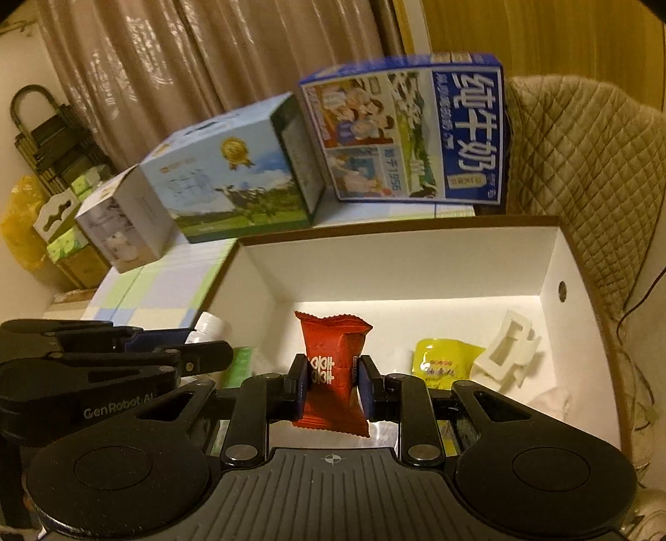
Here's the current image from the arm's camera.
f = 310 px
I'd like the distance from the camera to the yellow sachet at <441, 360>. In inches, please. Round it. 11 inches
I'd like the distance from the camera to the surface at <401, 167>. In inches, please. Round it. 17 inches
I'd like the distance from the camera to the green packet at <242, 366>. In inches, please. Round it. 12 inches
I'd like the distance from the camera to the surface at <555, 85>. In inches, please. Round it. 12 inches
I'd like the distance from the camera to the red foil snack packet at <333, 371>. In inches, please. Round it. 5 inches
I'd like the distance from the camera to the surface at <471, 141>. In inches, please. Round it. 14 inches
